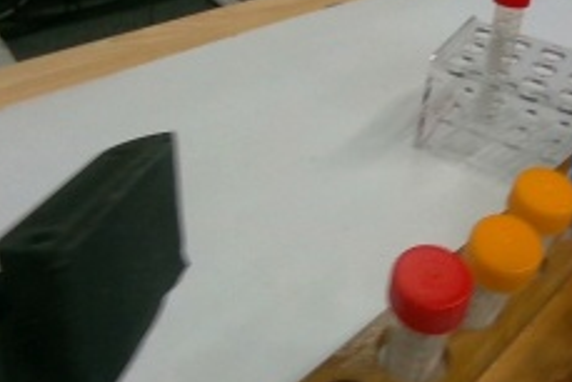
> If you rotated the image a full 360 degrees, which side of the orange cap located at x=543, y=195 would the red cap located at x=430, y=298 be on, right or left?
left
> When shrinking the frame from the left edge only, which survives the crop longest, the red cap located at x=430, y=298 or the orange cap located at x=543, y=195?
the orange cap
